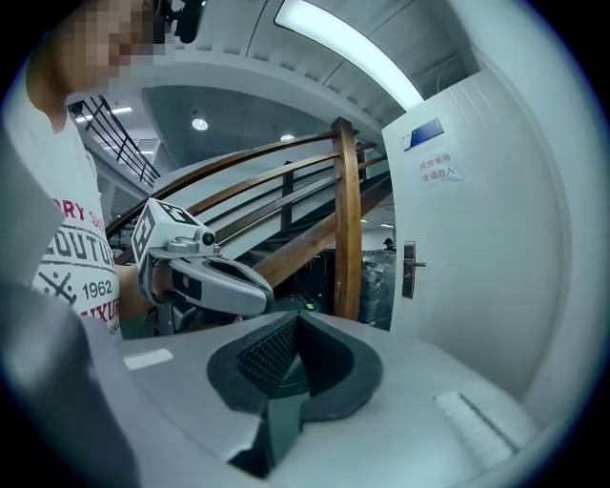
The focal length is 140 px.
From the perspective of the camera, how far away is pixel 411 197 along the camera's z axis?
75.4 centimetres

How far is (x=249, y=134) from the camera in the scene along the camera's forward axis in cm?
196.1

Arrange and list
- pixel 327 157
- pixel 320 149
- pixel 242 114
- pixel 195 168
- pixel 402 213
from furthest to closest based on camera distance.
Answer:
pixel 320 149 → pixel 195 168 → pixel 242 114 → pixel 327 157 → pixel 402 213

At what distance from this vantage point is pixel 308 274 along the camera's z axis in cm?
158.4

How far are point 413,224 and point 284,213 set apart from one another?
1991mm

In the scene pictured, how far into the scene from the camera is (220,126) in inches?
64.28

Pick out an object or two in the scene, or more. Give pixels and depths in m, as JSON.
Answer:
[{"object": "handle", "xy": [411, 270], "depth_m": 0.745}]

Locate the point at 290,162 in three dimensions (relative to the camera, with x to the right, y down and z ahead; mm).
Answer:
(-262, -1509, 2529)

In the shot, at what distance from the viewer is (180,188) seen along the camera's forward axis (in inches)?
24.15

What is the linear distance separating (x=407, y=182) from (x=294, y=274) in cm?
137.8

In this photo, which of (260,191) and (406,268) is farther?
(260,191)

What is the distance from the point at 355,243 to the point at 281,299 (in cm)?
73.4

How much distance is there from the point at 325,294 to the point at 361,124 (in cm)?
198.2

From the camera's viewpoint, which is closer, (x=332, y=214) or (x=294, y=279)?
(x=332, y=214)

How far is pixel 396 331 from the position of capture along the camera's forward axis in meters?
0.78

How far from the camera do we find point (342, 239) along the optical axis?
1138 millimetres

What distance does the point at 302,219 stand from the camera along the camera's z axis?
7.869 feet

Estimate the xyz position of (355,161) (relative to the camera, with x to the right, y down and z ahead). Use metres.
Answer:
(0.476, -0.737, 1.180)
